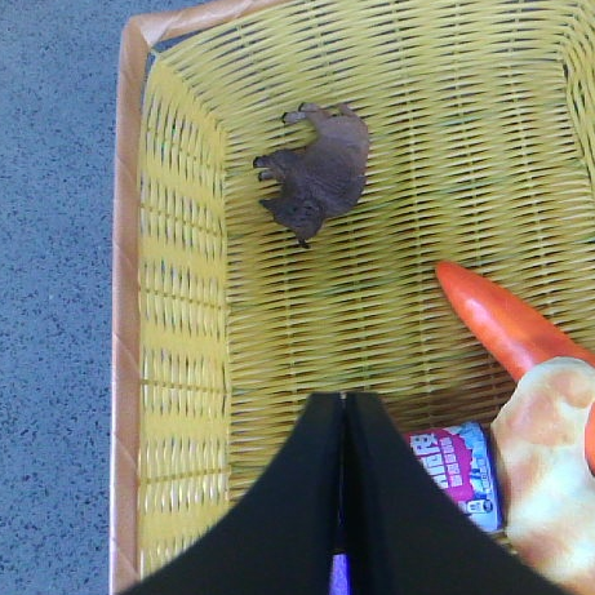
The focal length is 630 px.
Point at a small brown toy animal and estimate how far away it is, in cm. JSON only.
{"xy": [319, 171], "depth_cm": 35.5}
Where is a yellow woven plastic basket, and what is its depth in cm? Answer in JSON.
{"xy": [181, 314], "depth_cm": 32.4}
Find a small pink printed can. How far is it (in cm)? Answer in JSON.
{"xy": [457, 469], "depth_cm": 28.3}
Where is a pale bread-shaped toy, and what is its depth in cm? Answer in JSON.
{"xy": [580, 485], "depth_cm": 27.0}
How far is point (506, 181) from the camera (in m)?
0.357
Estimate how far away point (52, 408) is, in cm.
36.7
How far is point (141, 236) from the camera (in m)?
0.308
